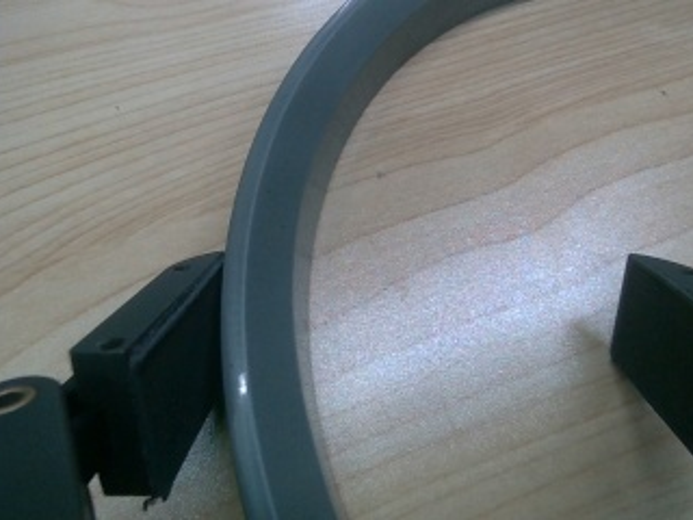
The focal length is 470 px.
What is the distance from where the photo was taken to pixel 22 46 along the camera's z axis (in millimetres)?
153

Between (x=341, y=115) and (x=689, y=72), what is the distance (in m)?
0.111

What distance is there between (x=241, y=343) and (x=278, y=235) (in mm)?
22

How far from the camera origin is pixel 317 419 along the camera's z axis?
0.095 meters

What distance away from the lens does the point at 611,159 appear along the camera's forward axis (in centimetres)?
12.1

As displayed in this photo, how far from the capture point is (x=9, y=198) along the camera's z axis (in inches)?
5.00

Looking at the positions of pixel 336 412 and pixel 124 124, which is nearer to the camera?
pixel 336 412

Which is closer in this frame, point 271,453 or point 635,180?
point 271,453

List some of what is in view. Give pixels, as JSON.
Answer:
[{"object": "grey ring", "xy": [273, 269]}]

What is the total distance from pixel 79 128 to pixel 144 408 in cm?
10.4

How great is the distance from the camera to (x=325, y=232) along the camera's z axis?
11.7cm

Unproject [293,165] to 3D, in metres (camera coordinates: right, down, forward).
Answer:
(-0.011, -0.019, 0.096)

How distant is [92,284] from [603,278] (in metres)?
0.121

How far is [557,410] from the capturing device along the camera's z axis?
9.5cm

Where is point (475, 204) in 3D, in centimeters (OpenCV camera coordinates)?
(3.3, -1.4, 11.8)

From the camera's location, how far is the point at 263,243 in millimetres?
88

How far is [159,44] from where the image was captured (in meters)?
0.151

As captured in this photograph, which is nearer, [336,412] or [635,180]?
[336,412]
